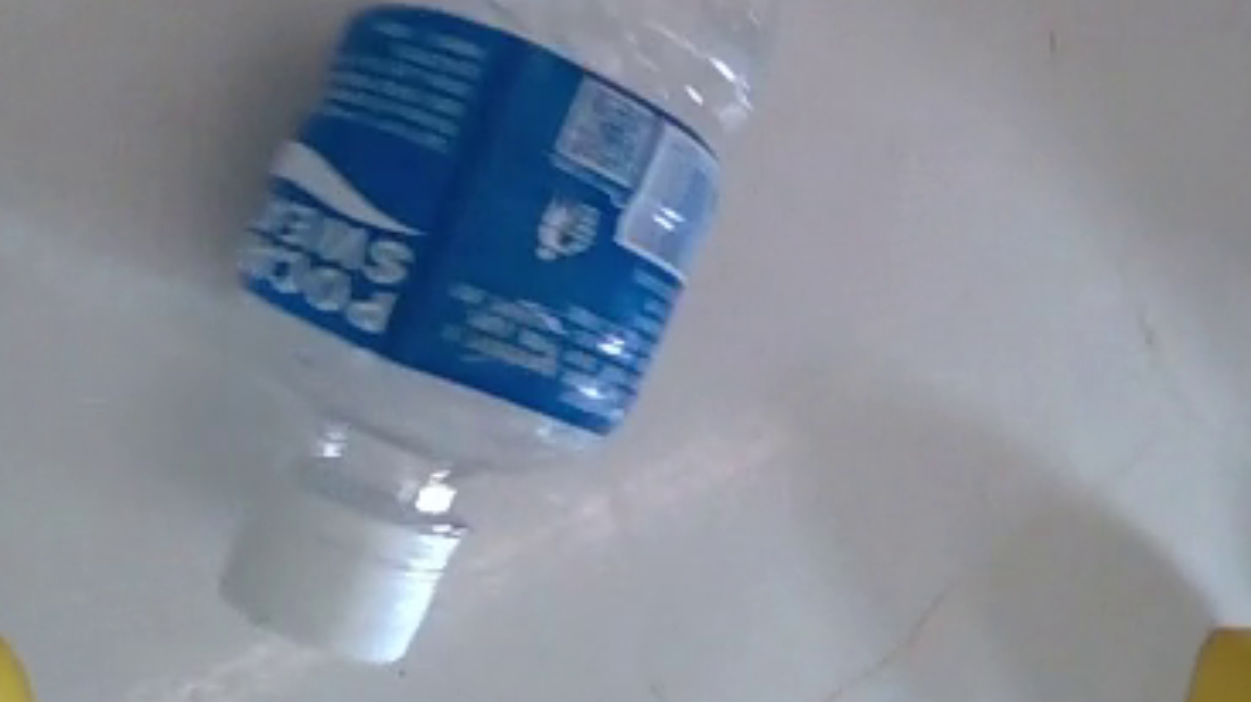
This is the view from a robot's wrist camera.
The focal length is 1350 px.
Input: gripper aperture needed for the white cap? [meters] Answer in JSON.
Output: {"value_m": 0.028}
